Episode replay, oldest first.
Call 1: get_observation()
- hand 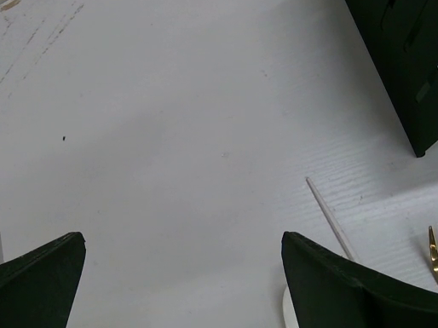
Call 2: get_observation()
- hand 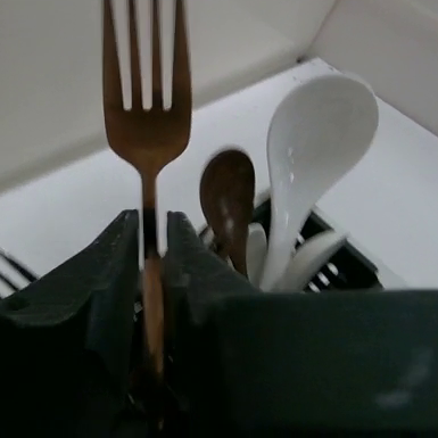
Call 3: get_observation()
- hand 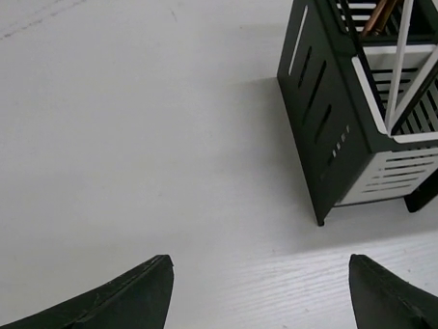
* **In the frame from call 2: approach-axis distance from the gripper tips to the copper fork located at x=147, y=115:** 2.8 cm
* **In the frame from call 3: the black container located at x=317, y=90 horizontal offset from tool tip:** 4.4 cm to the right
